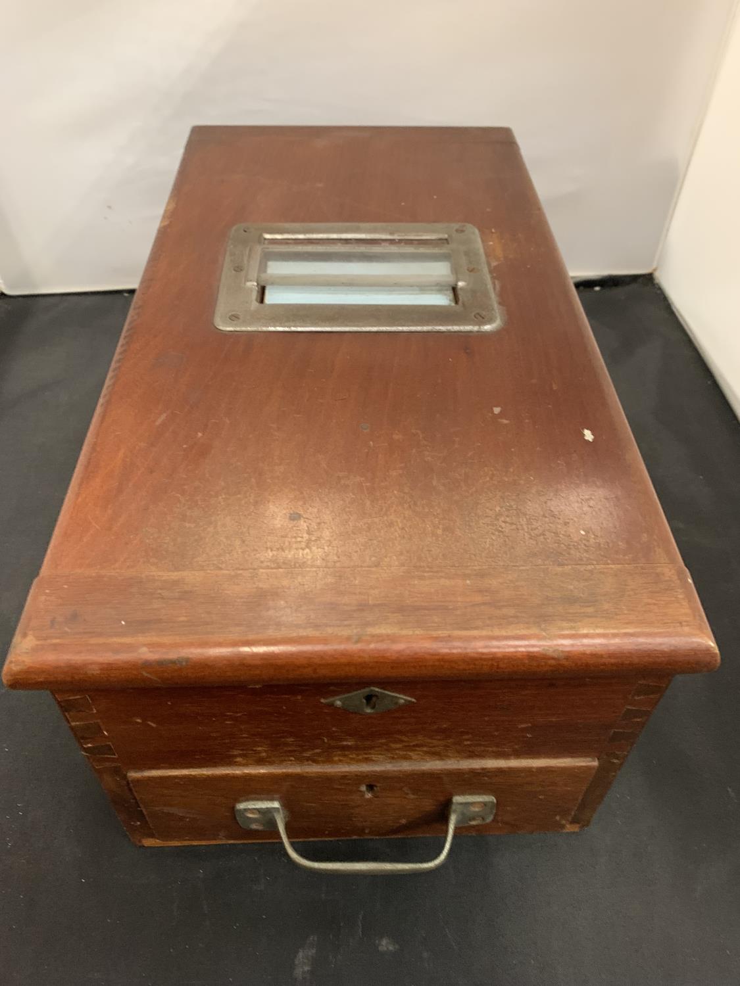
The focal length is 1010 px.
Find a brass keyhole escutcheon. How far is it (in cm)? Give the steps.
Location: (368, 701)
Endpoints: (321, 701), (414, 700)
Apparent size = √((414 − 321)² + (701 − 700)²) = 93 px
Physical size ≈ 3.5 cm
Depth = focal length × physical size / apparent size = 1010 × 3.5 / 93 = 38.0 cm
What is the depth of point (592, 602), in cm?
36.2
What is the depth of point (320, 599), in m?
0.362
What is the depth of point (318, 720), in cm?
39.5
